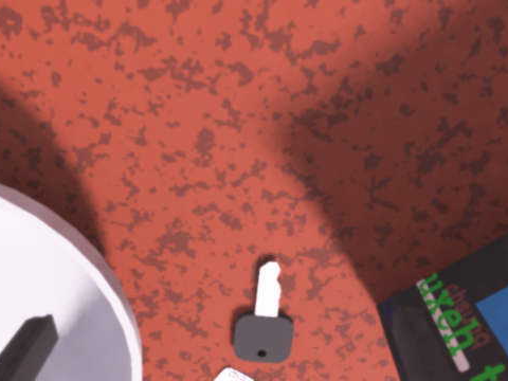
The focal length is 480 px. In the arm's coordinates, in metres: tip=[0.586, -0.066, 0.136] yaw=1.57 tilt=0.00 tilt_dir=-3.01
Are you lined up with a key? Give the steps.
Key: at (265, 324)
Spot straight below the gripper: (243, 179)
Gap right in the image ≈ 0.006 m
Gap up in the image ≈ -0.063 m
Image right, in the arm's axes = (cos(yaw), sin(yaw)) = (cos(1.57), sin(1.57)) = (0.001, 1.000)
Image up, in the arm's axes = (-sin(yaw), cos(yaw)) = (-1.000, 0.001)
Move = gap right × image right + gap up × image up = 0.006 × (0.001, 1.000) + (-0.063) × (-1.000, 0.001) = (0.063, 0.006) m
New position = tip + move = (0.586, -0.066) + (0.063, 0.006) = (0.649, -0.060) m
Distance to move = √(0.063² + 0.006²) = 0.063 m
Lined up (within 0.02 m)? 0.063 ≥ 0.02, so no
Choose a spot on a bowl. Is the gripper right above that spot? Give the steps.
Bowl: at (21, 284)
Spot straight below the gripper: (243, 179)
Gap right in the image ≈ -0.088 m
Gap up in the image ≈ -0.040 m
Image right, in the arm's axes = (cos(yaw), sin(yaw)) = (cos(1.57), sin(1.57)) = (0.001, 1.000)
Image up, in the arm's axes = (-sin(yaw), cos(yaw)) = (-1.000, 0.001)
Move = gap right × image right + gap up × image up = -0.088 × (0.001, 1.000) + (-0.040) × (-1.000, 0.001) = (0.040, -0.088) m
New position = tip + move = (0.586, -0.066) + (0.040, -0.088) = (0.626, -0.154) m
Distance to move = √(0.040² + (-0.088)²) = 0.097 m
Lined up (within 0.02 m)? 0.097 ≥ 0.02, so no
